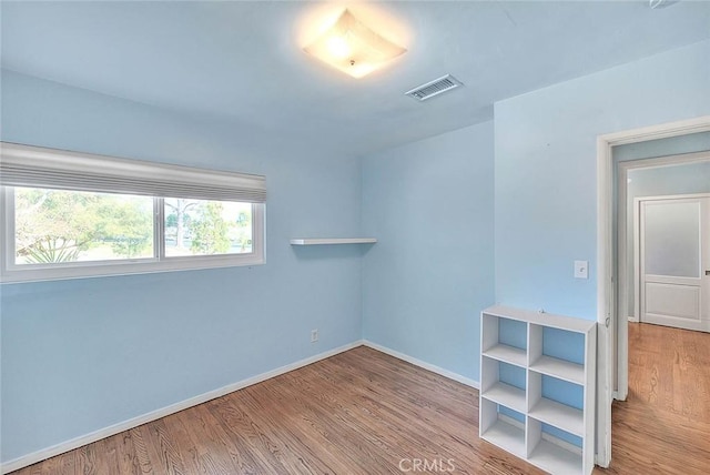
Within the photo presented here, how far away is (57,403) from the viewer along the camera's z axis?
2.01 metres

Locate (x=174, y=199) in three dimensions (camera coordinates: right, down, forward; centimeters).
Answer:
(-157, -33, 257)

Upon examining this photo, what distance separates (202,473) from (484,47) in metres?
3.09

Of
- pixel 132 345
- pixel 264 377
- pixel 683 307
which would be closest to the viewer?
pixel 132 345

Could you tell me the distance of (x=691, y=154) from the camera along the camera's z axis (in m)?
2.39

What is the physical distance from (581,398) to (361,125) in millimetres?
2784

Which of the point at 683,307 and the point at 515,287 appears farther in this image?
the point at 683,307

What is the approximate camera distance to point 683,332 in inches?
173

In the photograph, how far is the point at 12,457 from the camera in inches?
73.6

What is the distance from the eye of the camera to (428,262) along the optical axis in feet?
10.8

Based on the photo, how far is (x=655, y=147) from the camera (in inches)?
97.7

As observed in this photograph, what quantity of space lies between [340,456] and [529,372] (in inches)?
55.6

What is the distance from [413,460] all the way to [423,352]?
4.77 feet

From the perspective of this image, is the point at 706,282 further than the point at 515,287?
Yes

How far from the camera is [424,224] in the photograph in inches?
130

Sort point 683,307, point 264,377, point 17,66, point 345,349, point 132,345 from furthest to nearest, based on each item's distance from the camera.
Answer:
point 683,307 > point 345,349 > point 264,377 > point 132,345 > point 17,66

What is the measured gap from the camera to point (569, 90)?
2012 millimetres

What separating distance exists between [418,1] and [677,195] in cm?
571

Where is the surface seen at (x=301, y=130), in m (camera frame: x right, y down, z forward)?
(-0.55, -1.09, 3.01)

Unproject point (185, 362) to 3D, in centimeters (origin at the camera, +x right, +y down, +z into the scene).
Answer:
(-147, 108, 257)

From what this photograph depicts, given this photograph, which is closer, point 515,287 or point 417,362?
point 515,287

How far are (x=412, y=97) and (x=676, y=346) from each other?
4738mm

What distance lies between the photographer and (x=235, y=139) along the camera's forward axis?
9.37 feet
